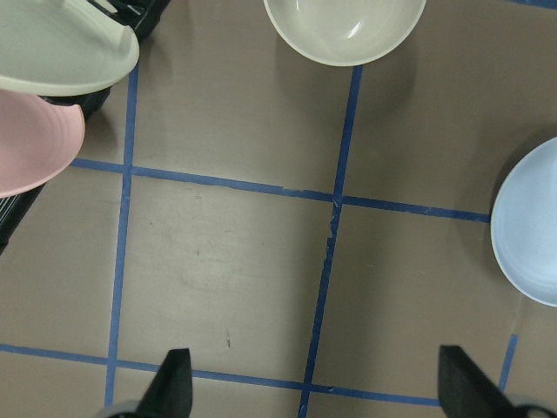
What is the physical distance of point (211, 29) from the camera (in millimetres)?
430

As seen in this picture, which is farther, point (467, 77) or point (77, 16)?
point (467, 77)

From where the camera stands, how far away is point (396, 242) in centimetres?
47.1

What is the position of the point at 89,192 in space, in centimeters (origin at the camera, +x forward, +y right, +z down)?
(45.8, -21.8, -2.1)

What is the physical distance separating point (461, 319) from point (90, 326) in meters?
0.45

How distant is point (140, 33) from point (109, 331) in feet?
1.12

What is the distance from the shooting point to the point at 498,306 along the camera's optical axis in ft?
1.59

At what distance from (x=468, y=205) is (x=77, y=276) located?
18.21 inches

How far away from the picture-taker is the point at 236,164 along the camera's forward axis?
1.491 ft

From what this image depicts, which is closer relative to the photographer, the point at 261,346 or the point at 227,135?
the point at 227,135

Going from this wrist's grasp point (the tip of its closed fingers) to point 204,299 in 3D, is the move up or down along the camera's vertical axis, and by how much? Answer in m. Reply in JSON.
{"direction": "down", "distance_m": 0.048}

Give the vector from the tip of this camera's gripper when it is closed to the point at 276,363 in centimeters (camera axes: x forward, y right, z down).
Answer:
(33.5, -1.8, 13.0)

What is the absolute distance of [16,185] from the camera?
0.35m

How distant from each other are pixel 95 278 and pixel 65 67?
0.793 feet

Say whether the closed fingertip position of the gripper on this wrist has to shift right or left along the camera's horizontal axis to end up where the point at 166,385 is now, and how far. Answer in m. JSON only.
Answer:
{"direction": "left", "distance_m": 0.046}

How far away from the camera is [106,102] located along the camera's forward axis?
44.3 cm

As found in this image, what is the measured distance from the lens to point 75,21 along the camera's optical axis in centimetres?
40.4

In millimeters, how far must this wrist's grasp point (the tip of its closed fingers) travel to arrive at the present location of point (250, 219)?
312

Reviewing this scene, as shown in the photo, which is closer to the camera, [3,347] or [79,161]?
[79,161]

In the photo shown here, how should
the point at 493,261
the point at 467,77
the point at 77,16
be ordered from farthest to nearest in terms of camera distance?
the point at 493,261 → the point at 467,77 → the point at 77,16

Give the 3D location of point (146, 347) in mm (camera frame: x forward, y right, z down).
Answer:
(490, -163, 166)

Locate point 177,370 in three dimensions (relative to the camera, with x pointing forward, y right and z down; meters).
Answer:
(0.129, -0.033, 0.051)

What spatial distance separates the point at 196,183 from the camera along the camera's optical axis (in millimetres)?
458

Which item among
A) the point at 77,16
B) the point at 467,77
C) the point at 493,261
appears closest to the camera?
the point at 77,16

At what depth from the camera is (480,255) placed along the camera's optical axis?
1.559 ft

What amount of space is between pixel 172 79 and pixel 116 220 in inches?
6.76

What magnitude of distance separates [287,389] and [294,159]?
283 millimetres
